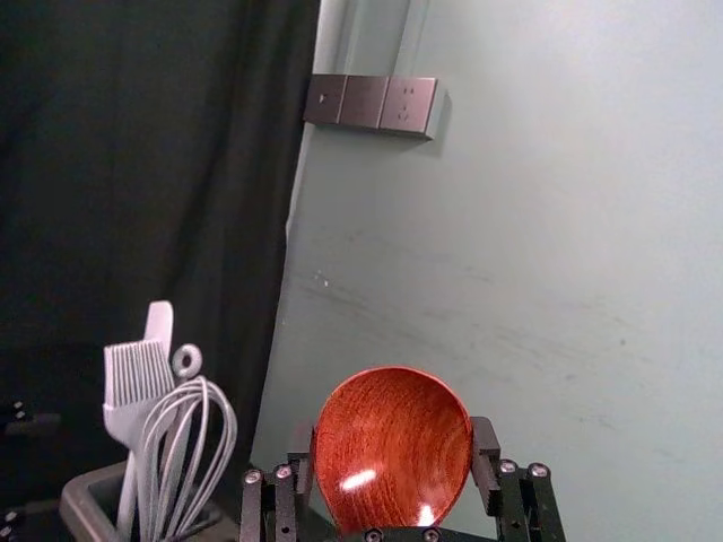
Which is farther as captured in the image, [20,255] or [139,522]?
[20,255]

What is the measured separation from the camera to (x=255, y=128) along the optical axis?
0.832 metres

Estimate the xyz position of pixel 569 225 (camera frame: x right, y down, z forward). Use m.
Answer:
(0.294, -0.066, 0.623)

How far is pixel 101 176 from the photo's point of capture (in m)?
0.714

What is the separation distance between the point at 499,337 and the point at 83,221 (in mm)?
690

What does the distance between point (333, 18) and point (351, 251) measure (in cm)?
43.6

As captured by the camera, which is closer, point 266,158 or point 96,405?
point 96,405

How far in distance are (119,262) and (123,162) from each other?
174 millimetres

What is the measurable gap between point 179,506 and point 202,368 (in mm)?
727

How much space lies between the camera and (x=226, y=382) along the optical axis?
0.927m

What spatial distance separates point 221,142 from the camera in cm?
81.4

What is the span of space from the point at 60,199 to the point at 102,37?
253 millimetres

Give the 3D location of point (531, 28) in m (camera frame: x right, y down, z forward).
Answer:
(0.249, -0.355, 0.643)

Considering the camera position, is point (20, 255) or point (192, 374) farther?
point (20, 255)

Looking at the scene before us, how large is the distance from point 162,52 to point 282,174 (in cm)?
28.6

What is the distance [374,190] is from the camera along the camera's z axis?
806mm

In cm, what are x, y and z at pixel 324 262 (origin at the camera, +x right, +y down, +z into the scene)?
(-7.0, -1.9, 87.1)

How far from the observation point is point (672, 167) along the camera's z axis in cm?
55.4

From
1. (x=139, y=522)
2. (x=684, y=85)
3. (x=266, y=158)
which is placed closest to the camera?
(x=139, y=522)

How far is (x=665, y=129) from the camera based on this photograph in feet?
1.827

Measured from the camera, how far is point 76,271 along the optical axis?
0.736 metres

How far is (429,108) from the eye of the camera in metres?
0.704

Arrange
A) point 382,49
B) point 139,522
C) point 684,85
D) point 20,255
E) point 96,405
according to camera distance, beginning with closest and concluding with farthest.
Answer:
point 139,522
point 684,85
point 96,405
point 20,255
point 382,49
